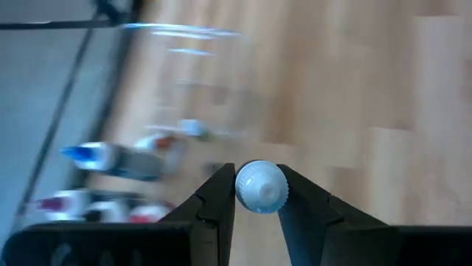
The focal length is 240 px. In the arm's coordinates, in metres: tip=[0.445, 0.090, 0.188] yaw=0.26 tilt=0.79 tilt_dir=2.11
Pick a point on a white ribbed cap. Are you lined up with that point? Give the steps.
White ribbed cap: at (258, 201)
Going straight down, the gripper lands at: (259, 176)
Error right in the picture ~ 0.004 m
Error up in the picture ~ -0.015 m
Picture right, in the arm's axes = (cos(yaw), sin(yaw)) = (cos(0.26), sin(0.26)) = (0.966, 0.257)
Picture up, in the arm's axes = (-sin(yaw), cos(yaw)) = (-0.257, 0.966)
Move = error right * picture right + error up * picture up = 0.004 * (0.966, 0.257) + (-0.015) * (-0.257, 0.966) = (0.008, -0.013) m
New position = tip + move = (0.445, 0.090) + (0.008, -0.013) = (0.453, 0.077) m
Length of the move = sqrt(0.008**2 + (-0.013)**2) = 0.015 m
Lined up (within 0.02 m)? 0.015 < 0.02, so yes
